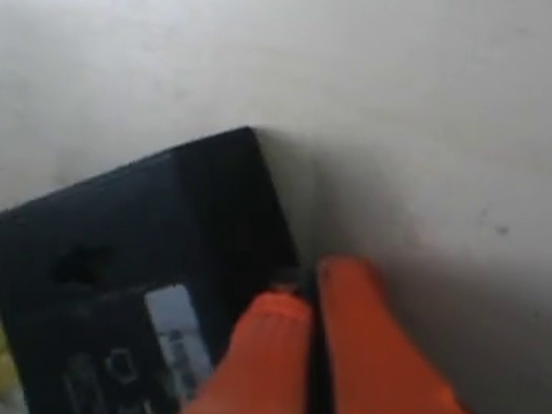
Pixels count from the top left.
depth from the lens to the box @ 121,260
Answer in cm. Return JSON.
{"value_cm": 12.0}
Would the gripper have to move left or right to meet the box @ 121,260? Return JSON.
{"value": "left"}
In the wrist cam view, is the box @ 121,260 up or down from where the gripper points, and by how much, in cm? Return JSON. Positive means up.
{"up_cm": 1.0}
